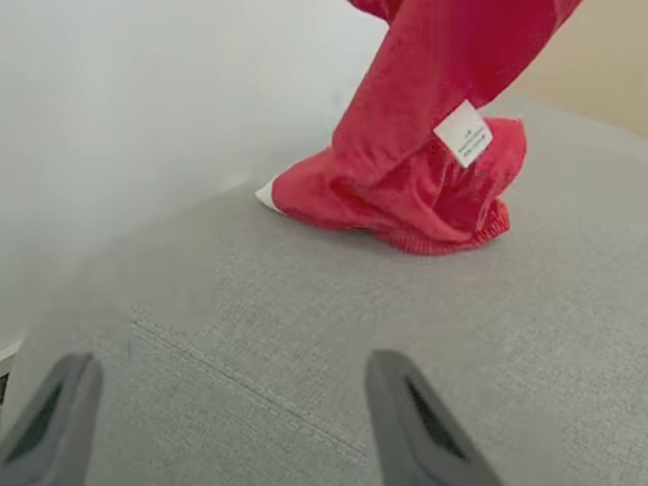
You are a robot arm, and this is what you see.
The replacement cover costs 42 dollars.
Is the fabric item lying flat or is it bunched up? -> The fabric item is bunched up.
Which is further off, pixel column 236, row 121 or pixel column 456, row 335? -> pixel column 236, row 121
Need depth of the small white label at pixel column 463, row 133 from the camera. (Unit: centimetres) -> 43.8
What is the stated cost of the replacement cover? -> 42 dollars
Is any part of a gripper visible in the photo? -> Yes, it is.
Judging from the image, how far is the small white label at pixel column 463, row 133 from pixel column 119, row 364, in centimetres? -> 25.4
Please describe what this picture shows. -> A crumpled red fabric item with a white tag rests on a grey textured surface beside a pale wall, with two grey gripper fingers visible at the bottom of the view.
